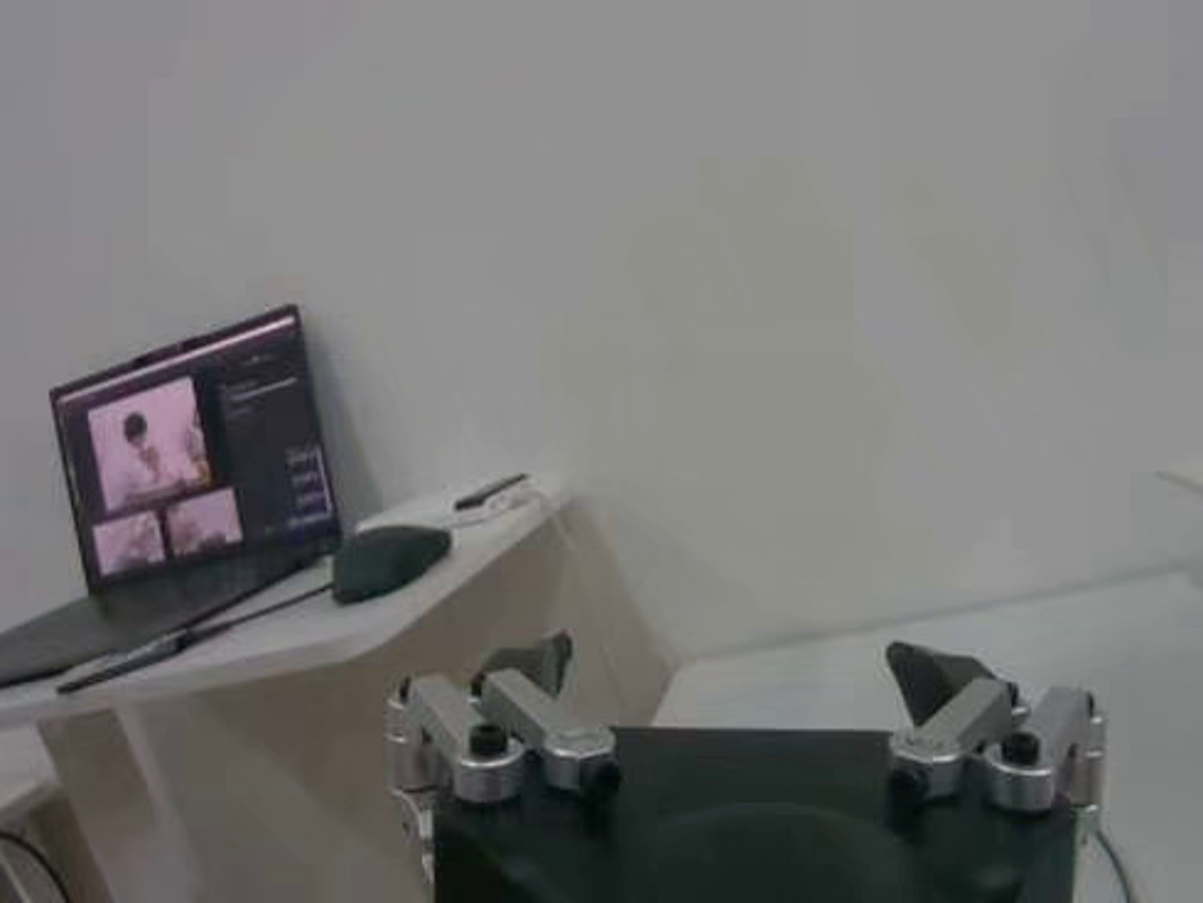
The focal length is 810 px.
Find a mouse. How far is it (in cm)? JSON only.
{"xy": [384, 560], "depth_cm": 57.6}
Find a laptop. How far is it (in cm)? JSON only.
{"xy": [192, 452], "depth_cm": 88.8}
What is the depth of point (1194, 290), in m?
0.658
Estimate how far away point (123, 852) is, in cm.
98.9
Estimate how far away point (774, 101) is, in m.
0.707
